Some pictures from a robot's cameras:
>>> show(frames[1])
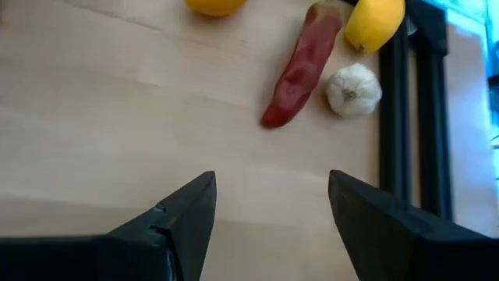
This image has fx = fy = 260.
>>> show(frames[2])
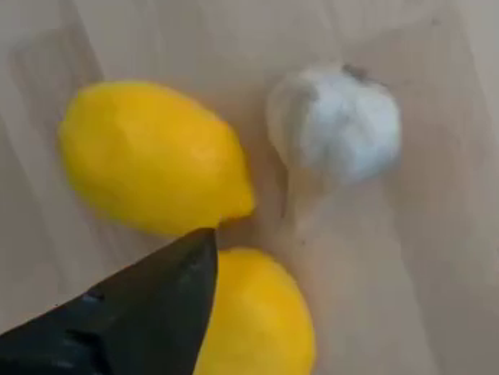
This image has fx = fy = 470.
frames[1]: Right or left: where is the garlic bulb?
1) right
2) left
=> 1
